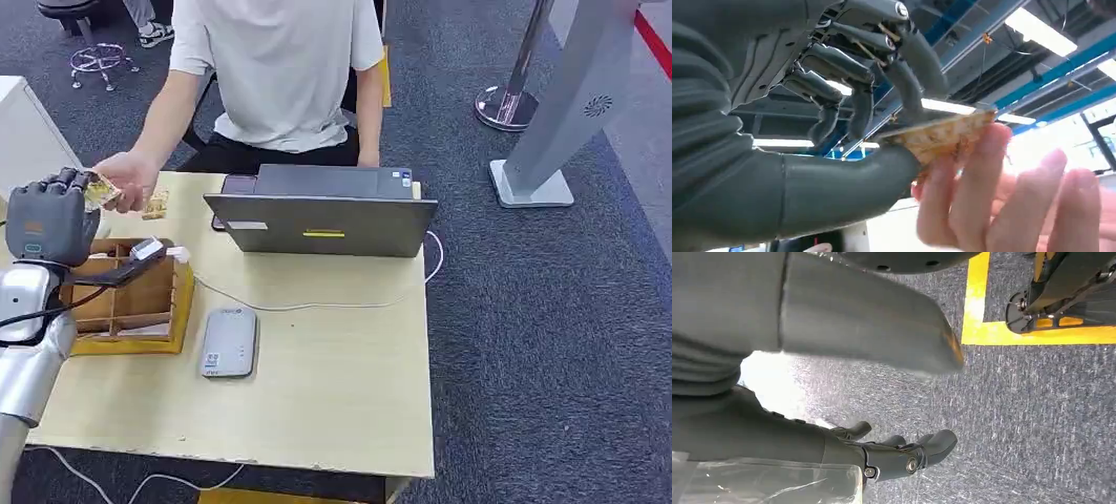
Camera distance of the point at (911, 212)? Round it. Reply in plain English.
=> That's 42 centimeters.
